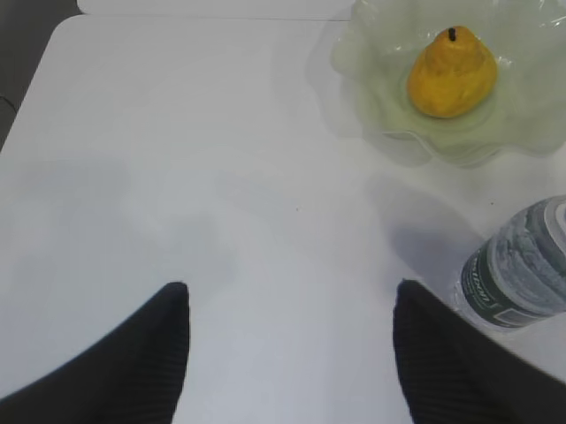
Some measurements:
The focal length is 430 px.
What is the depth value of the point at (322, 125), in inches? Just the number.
16.2

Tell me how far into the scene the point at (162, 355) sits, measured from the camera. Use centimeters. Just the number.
9.7

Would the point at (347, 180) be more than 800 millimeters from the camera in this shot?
no

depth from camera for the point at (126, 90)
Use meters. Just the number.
0.445

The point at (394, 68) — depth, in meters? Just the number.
0.431

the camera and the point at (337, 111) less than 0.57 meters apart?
yes

